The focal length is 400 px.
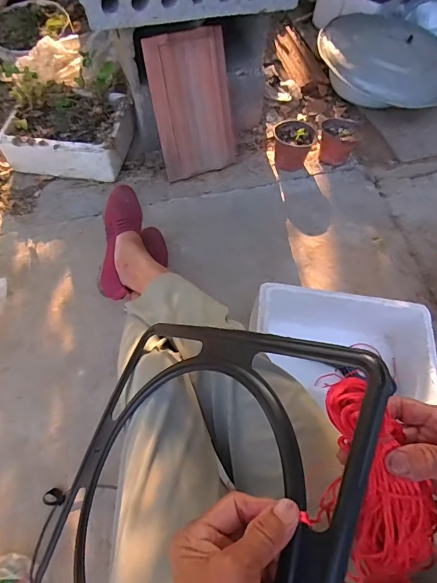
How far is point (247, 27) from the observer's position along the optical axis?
3.580 ft

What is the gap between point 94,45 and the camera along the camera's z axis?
128.0 centimetres

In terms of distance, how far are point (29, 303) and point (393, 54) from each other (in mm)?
1274

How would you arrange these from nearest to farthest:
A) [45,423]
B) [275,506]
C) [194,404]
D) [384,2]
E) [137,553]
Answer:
[275,506] < [137,553] < [194,404] < [45,423] < [384,2]

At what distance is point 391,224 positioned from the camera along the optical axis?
42.62 inches

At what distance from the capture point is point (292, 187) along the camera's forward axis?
1.136m

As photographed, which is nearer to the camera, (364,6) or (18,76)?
(18,76)

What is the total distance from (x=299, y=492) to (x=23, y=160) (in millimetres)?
1120

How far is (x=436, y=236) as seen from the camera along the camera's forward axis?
41.40 inches

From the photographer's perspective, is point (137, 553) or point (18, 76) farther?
point (18, 76)

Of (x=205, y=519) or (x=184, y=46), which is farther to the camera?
(x=184, y=46)

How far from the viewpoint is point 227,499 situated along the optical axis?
282 mm

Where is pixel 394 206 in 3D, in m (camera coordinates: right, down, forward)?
(0.491, -0.237, 1.120)

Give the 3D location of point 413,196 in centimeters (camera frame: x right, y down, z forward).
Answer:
(57.5, -27.9, 117.9)

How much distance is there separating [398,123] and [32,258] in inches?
47.50

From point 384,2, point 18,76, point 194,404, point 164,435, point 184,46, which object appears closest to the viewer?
point 164,435

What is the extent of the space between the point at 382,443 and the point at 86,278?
764 millimetres

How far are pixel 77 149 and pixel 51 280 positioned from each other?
36.2 cm

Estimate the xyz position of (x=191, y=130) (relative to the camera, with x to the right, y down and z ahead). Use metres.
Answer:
(-0.072, -0.425, 1.056)

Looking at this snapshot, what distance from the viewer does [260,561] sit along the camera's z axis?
23.7 cm

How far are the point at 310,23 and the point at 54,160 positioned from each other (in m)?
1.204

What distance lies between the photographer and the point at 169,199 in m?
1.109

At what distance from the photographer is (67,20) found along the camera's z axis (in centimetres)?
135.7
